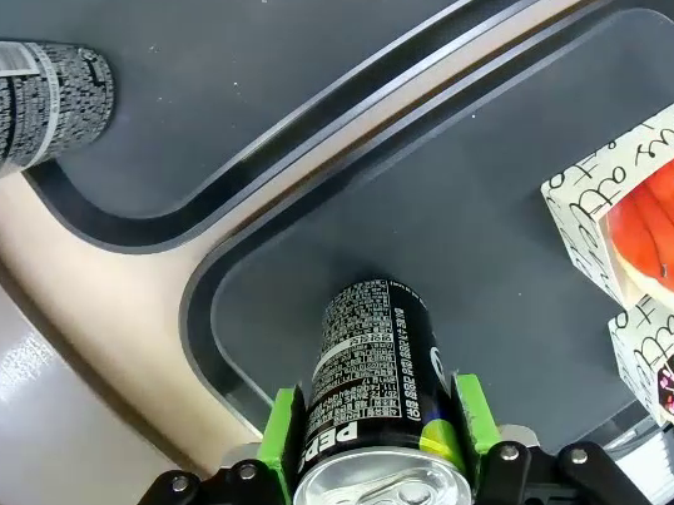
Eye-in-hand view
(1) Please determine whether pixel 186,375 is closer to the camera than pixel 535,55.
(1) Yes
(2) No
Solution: (2)
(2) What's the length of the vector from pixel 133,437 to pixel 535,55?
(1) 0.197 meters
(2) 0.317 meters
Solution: (2)
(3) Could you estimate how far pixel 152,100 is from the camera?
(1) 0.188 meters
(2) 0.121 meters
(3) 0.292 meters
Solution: (1)
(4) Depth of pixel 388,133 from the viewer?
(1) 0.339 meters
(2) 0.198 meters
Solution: (2)
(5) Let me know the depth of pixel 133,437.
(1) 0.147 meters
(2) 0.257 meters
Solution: (2)
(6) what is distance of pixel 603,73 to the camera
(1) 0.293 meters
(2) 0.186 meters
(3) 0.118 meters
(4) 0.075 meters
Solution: (2)
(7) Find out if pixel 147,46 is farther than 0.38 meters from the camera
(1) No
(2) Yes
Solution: (1)
